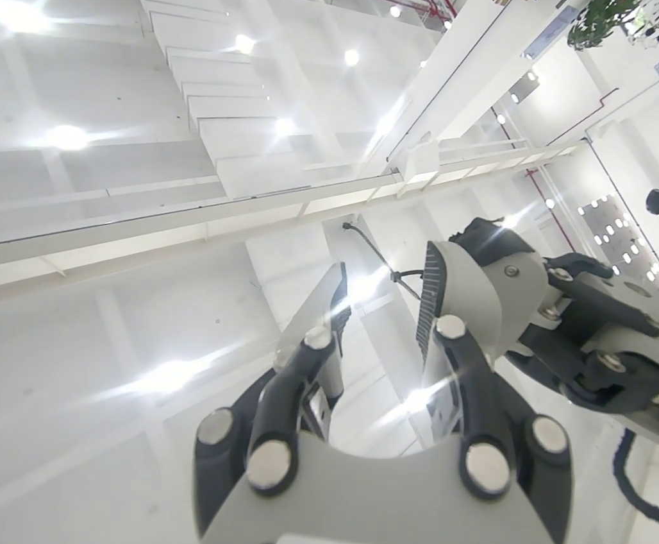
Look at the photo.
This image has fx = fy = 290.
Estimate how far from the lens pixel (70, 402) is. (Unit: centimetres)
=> 394.2cm
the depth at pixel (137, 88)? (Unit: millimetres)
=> 4290mm
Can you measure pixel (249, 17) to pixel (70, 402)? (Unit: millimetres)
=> 6165mm
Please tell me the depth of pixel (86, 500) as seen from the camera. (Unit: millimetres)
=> 3503mm
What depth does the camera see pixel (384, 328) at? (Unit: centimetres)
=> 496.8cm
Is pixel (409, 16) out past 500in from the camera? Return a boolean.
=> false
